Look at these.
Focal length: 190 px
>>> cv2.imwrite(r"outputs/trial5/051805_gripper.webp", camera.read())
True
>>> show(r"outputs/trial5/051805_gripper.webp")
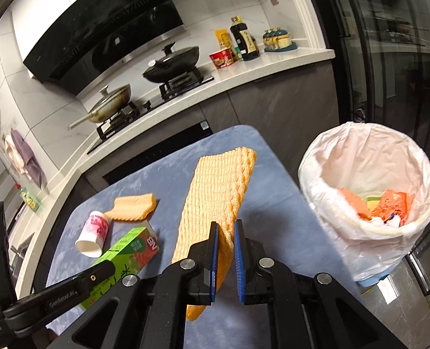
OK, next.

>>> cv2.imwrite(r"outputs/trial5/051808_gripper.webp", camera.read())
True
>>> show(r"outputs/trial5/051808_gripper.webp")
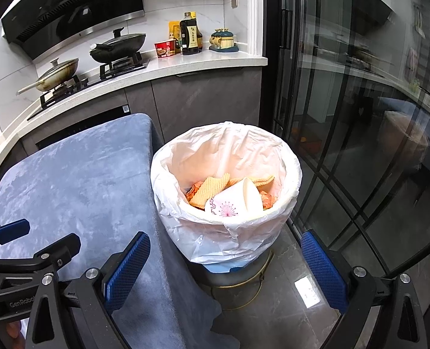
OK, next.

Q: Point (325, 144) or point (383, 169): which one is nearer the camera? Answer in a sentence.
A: Out of point (325, 144) and point (383, 169), closest to the camera is point (383, 169).
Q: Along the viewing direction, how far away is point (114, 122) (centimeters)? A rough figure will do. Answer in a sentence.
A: Measured from the camera, point (114, 122) is 46 cm away.
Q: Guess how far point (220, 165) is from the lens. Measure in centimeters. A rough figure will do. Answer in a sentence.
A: The camera is separated from point (220, 165) by 46 cm.
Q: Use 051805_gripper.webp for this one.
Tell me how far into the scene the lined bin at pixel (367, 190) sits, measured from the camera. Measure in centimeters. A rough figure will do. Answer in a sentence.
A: Along the camera's viewing axis, the lined bin at pixel (367, 190) is 34 cm out.
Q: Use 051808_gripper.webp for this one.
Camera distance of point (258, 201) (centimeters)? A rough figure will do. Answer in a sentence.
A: From the look of it, point (258, 201) is 31 cm from the camera.
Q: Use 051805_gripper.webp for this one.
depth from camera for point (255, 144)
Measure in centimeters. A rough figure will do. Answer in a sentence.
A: From the lens, point (255, 144) is about 36 cm away.
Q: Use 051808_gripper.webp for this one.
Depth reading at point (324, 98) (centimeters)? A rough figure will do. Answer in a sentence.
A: In camera coordinates, point (324, 98) has a depth of 54 cm.
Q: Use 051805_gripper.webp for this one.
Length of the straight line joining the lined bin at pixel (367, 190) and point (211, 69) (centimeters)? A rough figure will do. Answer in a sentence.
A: The vector from the lined bin at pixel (367, 190) to point (211, 69) has a length of 106 cm.
